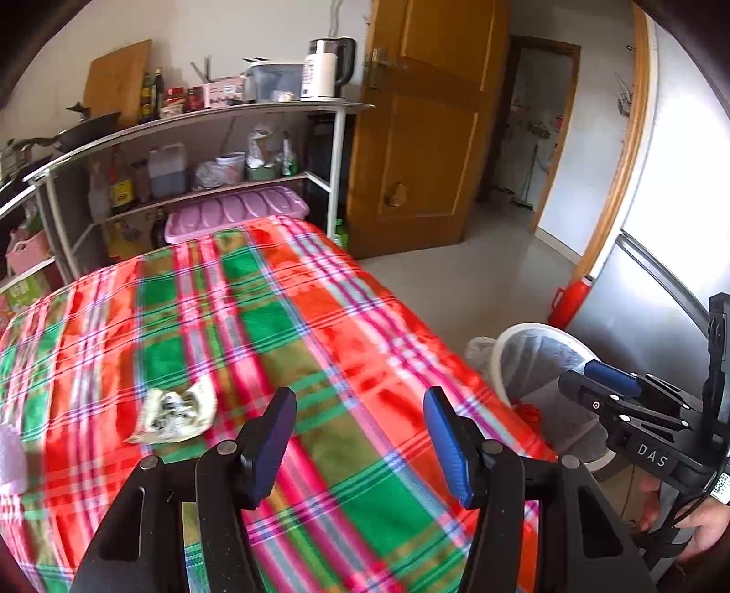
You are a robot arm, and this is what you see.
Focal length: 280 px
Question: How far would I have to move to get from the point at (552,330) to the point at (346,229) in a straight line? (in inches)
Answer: roughly 37.9 in

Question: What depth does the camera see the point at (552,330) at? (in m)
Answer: roughly 0.375 m

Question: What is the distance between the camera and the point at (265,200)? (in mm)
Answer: roughly 1018 mm

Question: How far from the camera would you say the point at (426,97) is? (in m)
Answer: roughly 0.894 m

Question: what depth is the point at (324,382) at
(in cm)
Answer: roughly 21.2 cm

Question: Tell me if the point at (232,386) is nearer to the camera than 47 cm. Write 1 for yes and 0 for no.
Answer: 1

